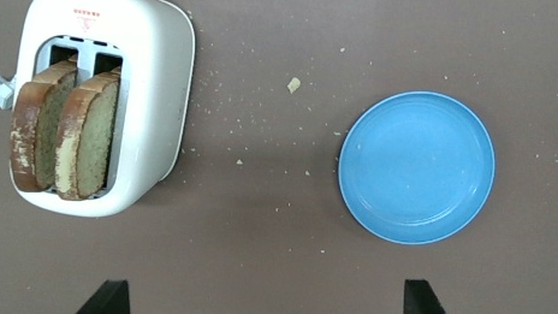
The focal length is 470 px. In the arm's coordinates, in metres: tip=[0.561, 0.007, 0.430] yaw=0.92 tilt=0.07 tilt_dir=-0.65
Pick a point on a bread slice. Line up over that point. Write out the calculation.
Bread slice: pixel (43, 95)
Spot straight below the gripper: (289, 108)
Error right in the picture ≈ -0.198 m
Error up in the picture ≈ 0.045 m
Picture right, in the arm's axes = (cos(yaw), sin(yaw)) = (cos(0.92), sin(0.92)) = (0.606, 0.796)
Picture up, in the arm's axes = (-sin(yaw), cos(yaw)) = (-0.796, 0.606)
Move = error right × picture right + error up × picture up = -0.198 × (0.606, 0.796) + 0.045 × (-0.796, 0.606) = (-0.156, -0.130) m
Goal = tip + move = (0.561, 0.007) + (-0.156, -0.130) = (0.405, -0.123) m
Distance to move = √((-0.156)² + (-0.130)²) = 0.203 m
Lined up before moving (within 0.02 m)? 0.203 ≥ 0.02, so no
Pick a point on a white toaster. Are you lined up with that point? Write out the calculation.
White toaster: pixel (110, 27)
Spot straight below the gripper: (289, 108)
Error right in the picture ≈ -0.159 m
Error up in the picture ≈ 0.101 m
Picture right, in the arm's axes = (cos(yaw), sin(yaw)) = (cos(0.92), sin(0.92)) = (0.606, 0.796)
Picture up, in the arm's axes = (-sin(yaw), cos(yaw)) = (-0.796, 0.606)
Move = error right × picture right + error up × picture up = -0.159 × (0.606, 0.796) + 0.101 × (-0.796, 0.606) = (-0.177, -0.065) m
Goal = tip + move = (0.561, 0.007) + (-0.177, -0.065) = (0.384, -0.058) m
Distance to move = √((-0.177)² + (-0.065)²) = 0.189 m
Lined up (within 0.02 m)? 0.189 ≥ 0.02, so no
